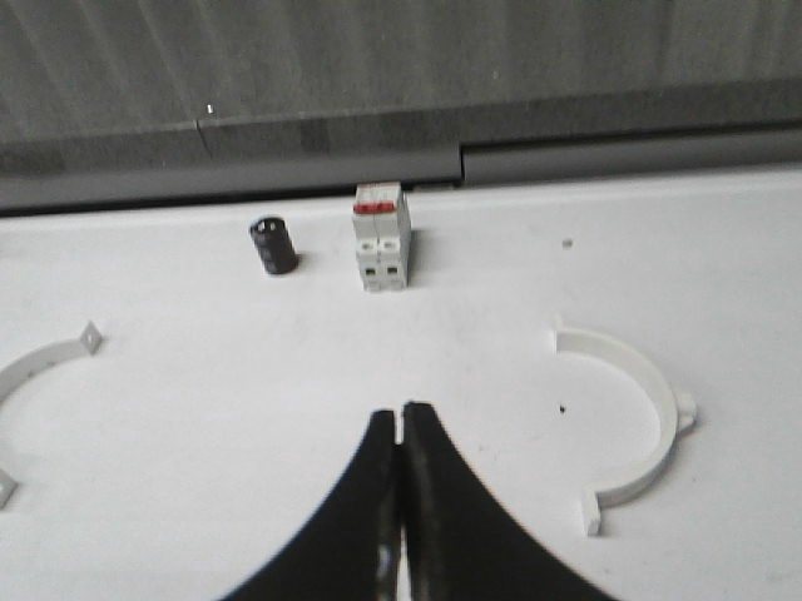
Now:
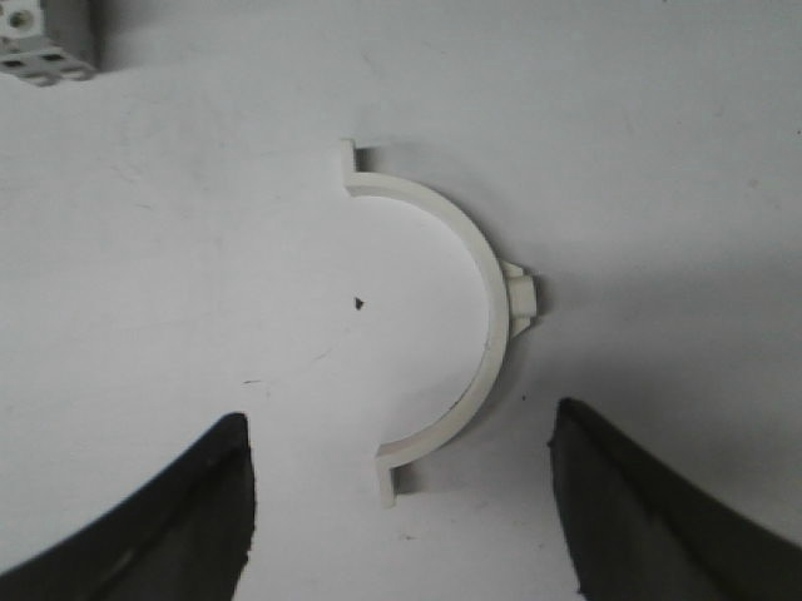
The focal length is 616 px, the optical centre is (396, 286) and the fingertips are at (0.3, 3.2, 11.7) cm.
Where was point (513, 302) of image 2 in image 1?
[679, 402]
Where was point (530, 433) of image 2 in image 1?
[702, 504]
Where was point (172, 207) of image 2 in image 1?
[440, 350]
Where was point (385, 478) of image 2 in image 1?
[590, 503]
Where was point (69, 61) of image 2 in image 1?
[397, 276]
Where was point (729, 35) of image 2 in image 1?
out of view
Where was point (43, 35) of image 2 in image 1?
[397, 252]
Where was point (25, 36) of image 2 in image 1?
[388, 253]
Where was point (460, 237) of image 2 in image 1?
[634, 378]
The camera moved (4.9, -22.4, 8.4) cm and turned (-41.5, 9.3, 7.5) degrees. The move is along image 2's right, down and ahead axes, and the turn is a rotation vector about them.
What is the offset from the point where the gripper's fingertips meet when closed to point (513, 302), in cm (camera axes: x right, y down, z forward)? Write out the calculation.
In image 1: (679, 402)
Lens distortion: small
With the camera's turn undone = (679, 402) rotated by (41.5, -9.3, -7.5) degrees = (578, -112)
Disparity in y = -112 - 302 = -414 px
Pixels from centre = -112 - 286 = -398 px
Depth = (focal length * move down - pixels from centre * move ahead) / disparity = (616 * (-22.4) - (-398) * 8.4) / (-414) = (-13798.4 - (-3343.2)) / (-414) = -10455.2 / (-414) = 25.3 cm
Right of the camera = (x - centre x) * depth / focal length = (513 - 396) * 25.3 / 616 = 4.8 cm
Down from the camera = (y - centre y) * depth / focal length = (302 - 286) * 25.3 / 616 = 0.7 cm
Offset = (right, down, depth) - fingertips = (4.8, 0.7, 25.3) - (0.3, 3.2, 11.7) = (4.5, -2.5, 13.6) cm
Between the fingers? no
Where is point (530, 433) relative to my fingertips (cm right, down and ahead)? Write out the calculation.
In image 1: (702, 504)
Lens distortion: small
With the camera's turn undone = (702, 504) rotated by (41.5, -9.3, -7.5) degrees = (586, 2)
Disparity in y = 2 - 433 = -431 px
Pixels from centre = 2 - 286 = -284 px
Depth = (focal length * move down - pixels from centre * move ahead) / disparity = (616 * (-22.4) - (-284) * 8.4) / (-431) = (-13798.4 - (-2385.6)) / (-431) = -11412.8 / (-431) = 26.5 cm
Right of the camera = (x - centre x) * depth / focal length = (530 - 396) * 26.5 / 616 = 5.8 cm
Down from the camera = (y - centre y) * depth / focal length = (433 - 286) * 26.5 / 616 = 6.3 cm
Offset = (right, down, depth) - fingertips = (5.8, 6.3, 26.5) - (0.3, 3.2, 11.7) = (5.5, 3.1, 14.8) cm
Between the fingers? no
